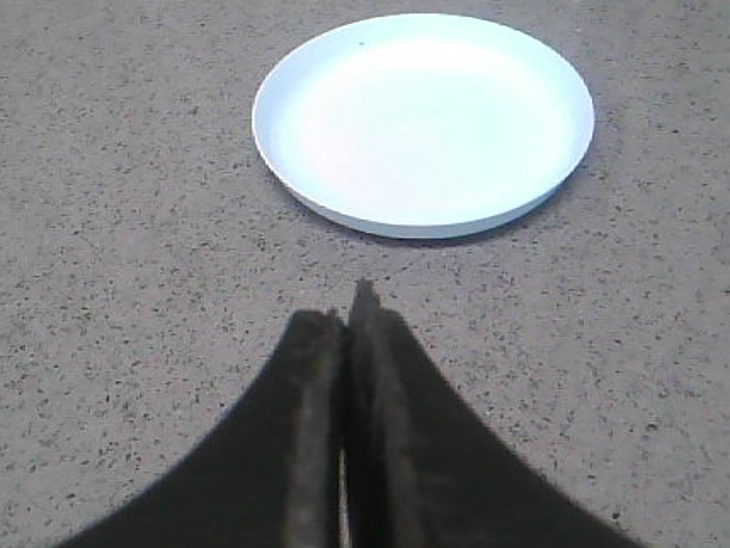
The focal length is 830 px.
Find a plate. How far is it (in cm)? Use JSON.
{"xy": [410, 125], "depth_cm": 47.6}
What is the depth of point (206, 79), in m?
0.521
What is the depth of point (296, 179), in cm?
43.5
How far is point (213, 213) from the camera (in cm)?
43.2
